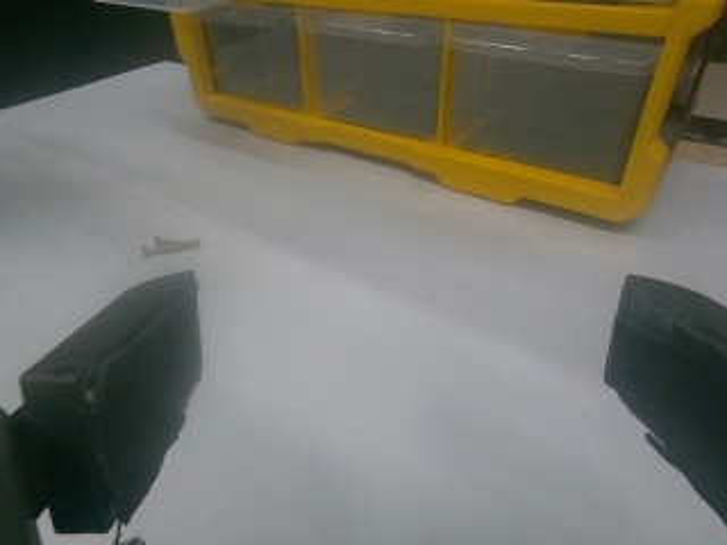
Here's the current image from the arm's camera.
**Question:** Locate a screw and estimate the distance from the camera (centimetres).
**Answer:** column 171, row 244, 31 centimetres

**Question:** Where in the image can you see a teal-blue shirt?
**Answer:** Not in this picture

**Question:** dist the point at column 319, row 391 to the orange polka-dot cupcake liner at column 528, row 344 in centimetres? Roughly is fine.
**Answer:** No orange polka-dot cupcake liner in this image

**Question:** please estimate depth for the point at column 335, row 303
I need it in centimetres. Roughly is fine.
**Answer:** 26 centimetres

